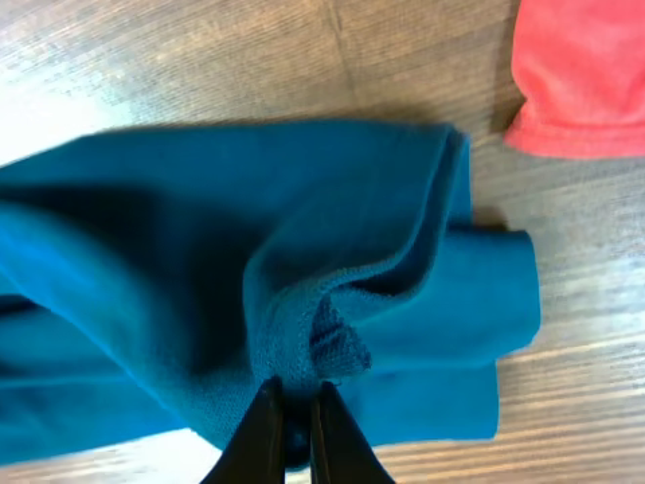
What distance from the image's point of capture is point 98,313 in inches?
8.86

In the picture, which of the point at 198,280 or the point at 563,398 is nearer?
the point at 198,280

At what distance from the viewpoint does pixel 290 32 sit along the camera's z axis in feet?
0.681

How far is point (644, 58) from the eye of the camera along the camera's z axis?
18.8 centimetres

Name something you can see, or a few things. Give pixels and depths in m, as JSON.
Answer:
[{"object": "blue fabric", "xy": [148, 256], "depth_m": 0.232}, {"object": "red cloth", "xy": [632, 74], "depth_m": 0.190}]

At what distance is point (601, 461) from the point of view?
0.263 meters

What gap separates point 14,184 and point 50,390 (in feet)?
0.466

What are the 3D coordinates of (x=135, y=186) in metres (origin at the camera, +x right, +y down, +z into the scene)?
(-0.102, -0.030, 0.232)

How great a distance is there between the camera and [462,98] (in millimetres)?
207

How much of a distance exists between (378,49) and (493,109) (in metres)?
0.061

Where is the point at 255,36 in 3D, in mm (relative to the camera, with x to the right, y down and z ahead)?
(-32, -100, 210)

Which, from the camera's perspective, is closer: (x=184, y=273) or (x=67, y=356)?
(x=184, y=273)

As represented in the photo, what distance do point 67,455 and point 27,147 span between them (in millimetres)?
218

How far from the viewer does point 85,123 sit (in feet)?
0.774

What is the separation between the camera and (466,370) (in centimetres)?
23.6

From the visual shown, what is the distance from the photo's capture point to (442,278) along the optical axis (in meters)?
0.210

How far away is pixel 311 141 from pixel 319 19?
56mm

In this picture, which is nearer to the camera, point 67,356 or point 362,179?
point 362,179
